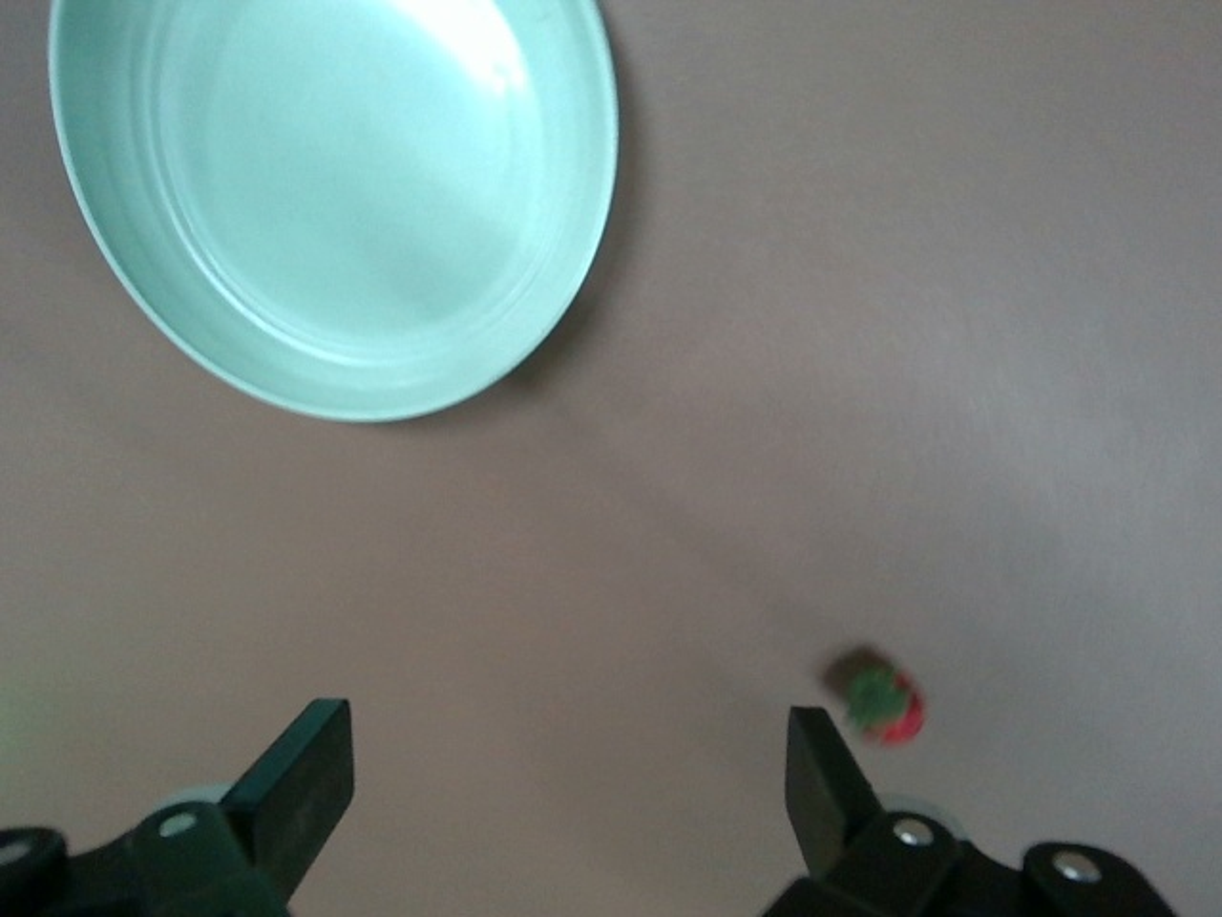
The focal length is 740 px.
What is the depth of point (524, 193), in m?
0.266
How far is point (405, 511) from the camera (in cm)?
31.8
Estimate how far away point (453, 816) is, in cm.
37.0
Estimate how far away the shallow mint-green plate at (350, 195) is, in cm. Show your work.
Actual span ≈ 18.8 cm
Edge pixels: (84, 210), (606, 210)
Span in the image = 606 - 84 = 522 px
Depth = focal length * actual span / span in the image = 740 * 18.8 / 522 = 26.7 cm
